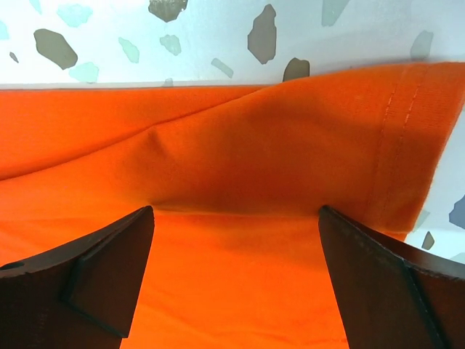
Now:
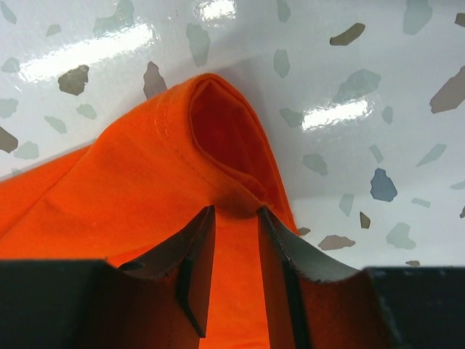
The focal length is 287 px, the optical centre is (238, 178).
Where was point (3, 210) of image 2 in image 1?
[38, 132]
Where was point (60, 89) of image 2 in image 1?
[149, 9]
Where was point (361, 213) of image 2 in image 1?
[429, 234]
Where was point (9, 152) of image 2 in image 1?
[63, 68]
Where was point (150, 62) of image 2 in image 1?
[269, 5]
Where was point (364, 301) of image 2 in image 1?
on the gripper
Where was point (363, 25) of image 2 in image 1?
out of view
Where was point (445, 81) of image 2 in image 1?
out of view
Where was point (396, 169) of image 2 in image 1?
out of view
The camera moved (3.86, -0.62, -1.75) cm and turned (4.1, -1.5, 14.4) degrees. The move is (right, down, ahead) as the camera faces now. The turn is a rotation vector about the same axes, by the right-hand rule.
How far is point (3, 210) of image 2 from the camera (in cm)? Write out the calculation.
In image 1: (38, 132)
Lens distortion: small
Corrected for the turn = (38, 132) rotated by (-4.1, 1.5, -14.4) degrees = (47, 202)
Shift in x = 47 - 3 = 44 px
Pixels from centre = 47 - 238 = -191 px
Depth = (focal length · move right - pixels from centre · move ahead) / shift = (287 · 3.86 - (-191) · (-1.75)) / 44 = (1107.82 - 334.25) / 44 = 773.57 / 44 = 17.6 cm
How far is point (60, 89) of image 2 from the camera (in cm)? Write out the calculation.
In image 1: (149, 9)
Lens distortion: small
Corrected for the turn = (149, 9) rotated by (-4.1, 1.5, -14.4) degrees = (125, 62)
Shift in x = 125 - 60 = 65 px
Pixels from centre = 125 - 238 = -113 px
Depth = (focal length · move right - pixels from centre · move ahead) / shift = (287 · 3.86 - (-113) · (-1.75)) / 65 = (1107.82 - 197.75) / 65 = 910.07 / 65 = 14.0 cm
